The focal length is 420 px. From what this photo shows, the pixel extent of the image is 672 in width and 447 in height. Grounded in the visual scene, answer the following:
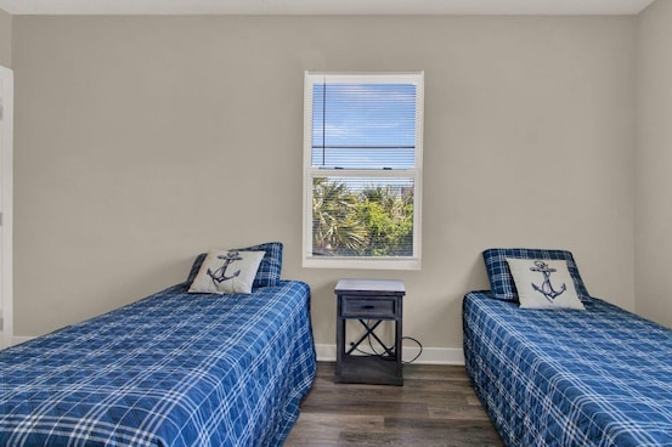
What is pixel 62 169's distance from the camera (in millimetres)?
3303

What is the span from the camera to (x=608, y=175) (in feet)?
9.68

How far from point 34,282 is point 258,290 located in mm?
1921

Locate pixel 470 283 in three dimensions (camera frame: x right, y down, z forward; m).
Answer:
(1.00, 0.45, 3.06)

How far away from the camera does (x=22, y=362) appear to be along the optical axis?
1452 mm

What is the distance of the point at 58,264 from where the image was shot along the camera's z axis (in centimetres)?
333

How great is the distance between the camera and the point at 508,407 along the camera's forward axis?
1.90 m

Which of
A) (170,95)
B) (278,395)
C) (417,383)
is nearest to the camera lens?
(278,395)

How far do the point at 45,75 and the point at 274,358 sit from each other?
2.94m

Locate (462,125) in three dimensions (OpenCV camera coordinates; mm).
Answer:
(933, -721, 3038)

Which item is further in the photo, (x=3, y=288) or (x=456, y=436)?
(x=3, y=288)

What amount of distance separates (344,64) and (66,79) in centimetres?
213

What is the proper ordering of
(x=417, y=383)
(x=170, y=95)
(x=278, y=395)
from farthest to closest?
(x=170, y=95)
(x=417, y=383)
(x=278, y=395)

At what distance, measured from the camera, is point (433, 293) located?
3.08 m

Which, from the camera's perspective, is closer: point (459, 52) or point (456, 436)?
point (456, 436)

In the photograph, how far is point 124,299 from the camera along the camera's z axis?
3.29 meters

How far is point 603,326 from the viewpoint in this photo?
2.16 m

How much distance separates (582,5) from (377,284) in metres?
2.42

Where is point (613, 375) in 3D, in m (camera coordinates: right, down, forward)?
(1.00, 0.55, 1.47)

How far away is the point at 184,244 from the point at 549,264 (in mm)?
2625

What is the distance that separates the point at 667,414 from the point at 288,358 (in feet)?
5.35

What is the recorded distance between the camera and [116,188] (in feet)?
10.7
